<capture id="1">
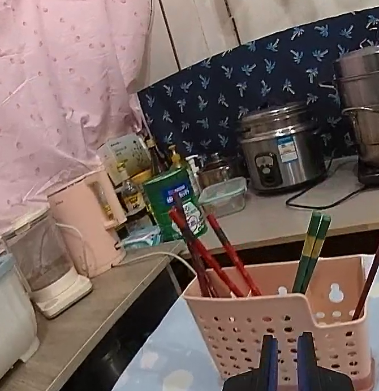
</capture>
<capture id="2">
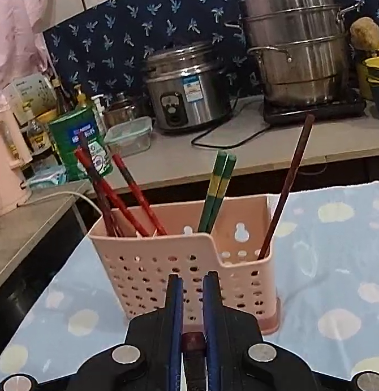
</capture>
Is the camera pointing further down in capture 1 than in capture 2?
no
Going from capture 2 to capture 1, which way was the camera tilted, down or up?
up
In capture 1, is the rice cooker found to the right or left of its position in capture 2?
right
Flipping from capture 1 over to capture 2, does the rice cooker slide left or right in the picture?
left
